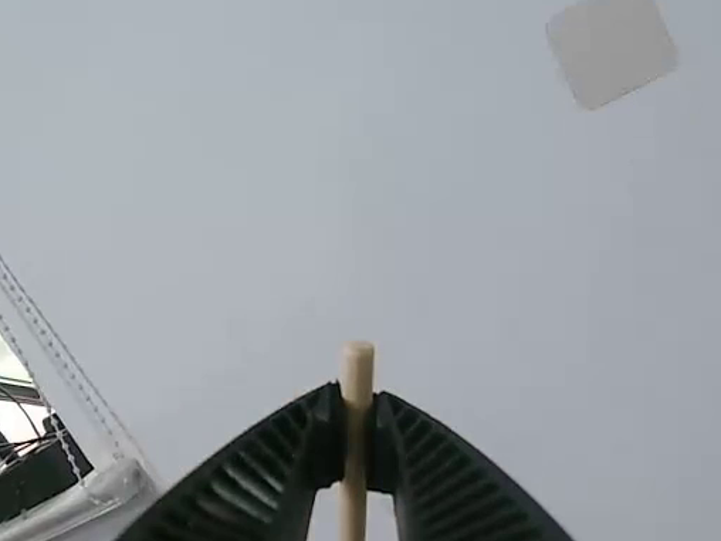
Q1. What's the distance to the point at x=480, y=375 from the camera position? Tell me briefly.
A1. Depth: 17.3 inches.

Q2. Need to know the nearer one: the point at x=222, y=145 or the point at x=285, y=462. Tell me briefly.
A2. Looks like the point at x=285, y=462.

Q3. Tell me how far into the scene the point at x=459, y=518 sits, measured from the camera. Tell me briefly.
A3. About 3.5 inches from the camera.

